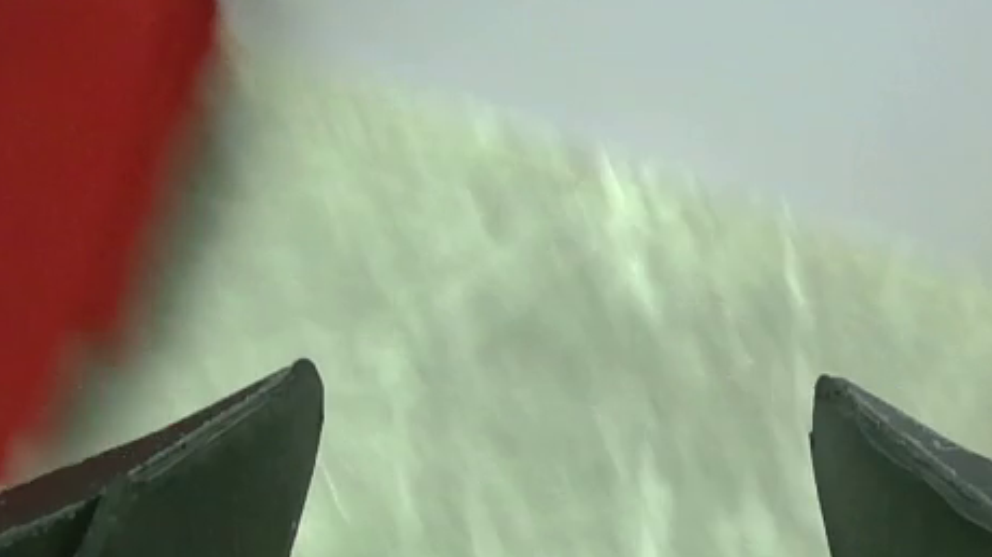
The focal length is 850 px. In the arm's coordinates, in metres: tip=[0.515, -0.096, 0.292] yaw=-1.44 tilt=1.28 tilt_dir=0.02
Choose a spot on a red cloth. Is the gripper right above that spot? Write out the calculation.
Red cloth: pixel (61, 24)
Where the gripper would land: (364, 533)
Error right in the picture ≈ -0.152 m
Error up in the picture ≈ 0.183 m
Picture right, in the arm's axes = (cos(yaw), sin(yaw)) = (cos(-1.44), sin(-1.44)) = (0.130, -0.991)
Picture up, in the arm's axes = (-sin(yaw), cos(yaw)) = (0.991, 0.130)
Move = error right · picture right + error up · picture up = -0.152 · (0.130, -0.991) + 0.183 · (0.991, 0.130) = (0.162, 0.174) m
Goal = tip + move = (0.515, -0.096) + (0.162, 0.174) = (0.677, 0.078) m
Length of the move = √(0.162² + 0.174²) = 0.238 m
Lined up (within 0.02 m)? 0.238 ≥ 0.02, so no
